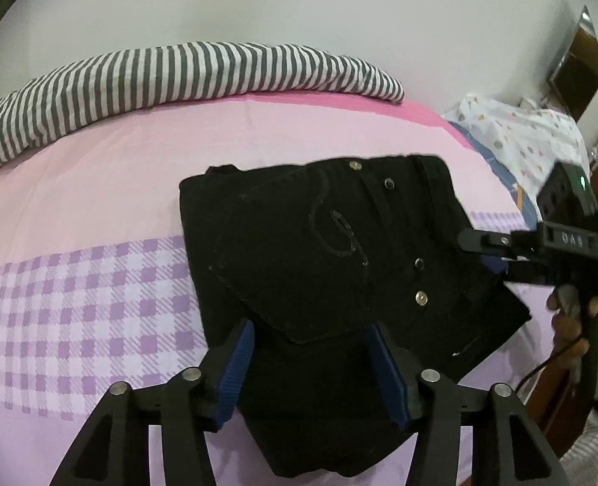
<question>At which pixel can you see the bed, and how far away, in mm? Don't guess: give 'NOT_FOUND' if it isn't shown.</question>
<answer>(x=97, y=190), 195 millimeters</answer>
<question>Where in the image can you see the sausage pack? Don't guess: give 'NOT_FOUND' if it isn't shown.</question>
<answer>NOT_FOUND</answer>
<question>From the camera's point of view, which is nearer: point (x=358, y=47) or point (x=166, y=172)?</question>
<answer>Point (x=166, y=172).</answer>
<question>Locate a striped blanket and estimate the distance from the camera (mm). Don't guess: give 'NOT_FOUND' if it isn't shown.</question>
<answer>(x=173, y=76), 268 millimeters</answer>
